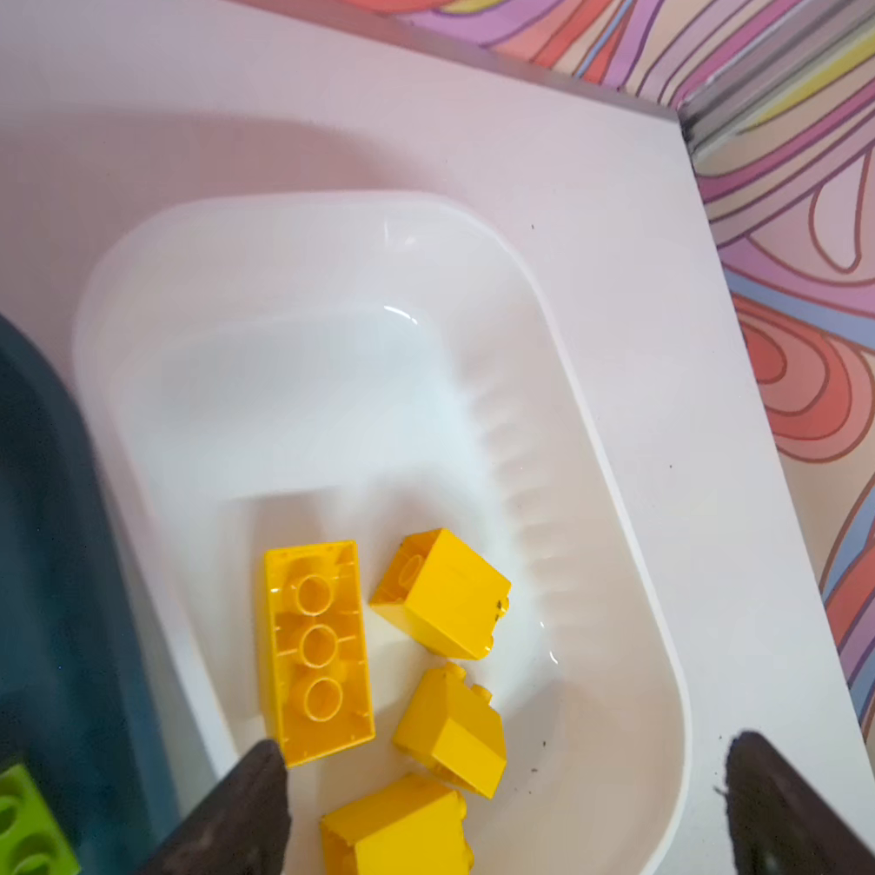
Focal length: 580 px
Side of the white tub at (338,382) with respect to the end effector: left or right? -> left
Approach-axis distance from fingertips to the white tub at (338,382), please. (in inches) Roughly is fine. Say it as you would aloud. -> seven inches
